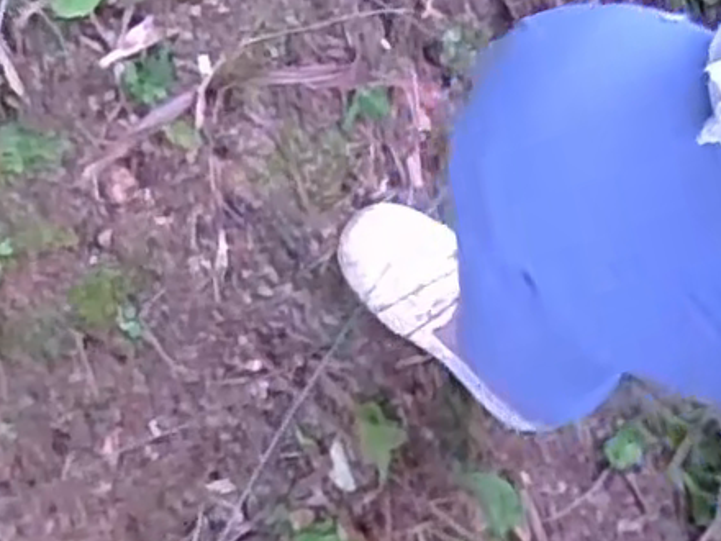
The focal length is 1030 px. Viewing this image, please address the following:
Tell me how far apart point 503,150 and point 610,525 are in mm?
586

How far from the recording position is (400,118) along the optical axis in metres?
0.747

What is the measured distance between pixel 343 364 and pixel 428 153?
17.0 centimetres

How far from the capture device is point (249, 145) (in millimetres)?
669

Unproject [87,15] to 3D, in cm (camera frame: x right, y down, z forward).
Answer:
(-16.7, -15.6, 63.0)

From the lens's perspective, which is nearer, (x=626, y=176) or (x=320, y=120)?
(x=626, y=176)

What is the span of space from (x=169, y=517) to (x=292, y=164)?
0.780ft

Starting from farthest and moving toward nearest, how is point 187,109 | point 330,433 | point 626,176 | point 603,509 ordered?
point 603,509
point 330,433
point 187,109
point 626,176

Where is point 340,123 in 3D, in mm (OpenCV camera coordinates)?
(-14, -103, 721)

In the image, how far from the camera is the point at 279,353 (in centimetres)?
70.1

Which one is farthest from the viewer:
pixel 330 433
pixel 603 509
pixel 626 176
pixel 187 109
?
pixel 603 509

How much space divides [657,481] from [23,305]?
1.947 ft

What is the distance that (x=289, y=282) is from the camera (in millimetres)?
711

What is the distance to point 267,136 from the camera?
26.67 inches

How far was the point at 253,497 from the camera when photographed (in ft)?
2.168

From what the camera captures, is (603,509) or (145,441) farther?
(603,509)

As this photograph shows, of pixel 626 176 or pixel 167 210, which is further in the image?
pixel 167 210

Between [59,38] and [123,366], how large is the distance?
8.06 inches

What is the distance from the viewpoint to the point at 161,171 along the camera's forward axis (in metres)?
0.645

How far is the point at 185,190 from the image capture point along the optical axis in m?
0.652

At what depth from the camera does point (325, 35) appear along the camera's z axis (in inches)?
28.06

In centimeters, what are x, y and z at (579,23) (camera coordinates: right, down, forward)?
(9.3, -10.4, 42.6)

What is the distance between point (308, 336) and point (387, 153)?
147mm
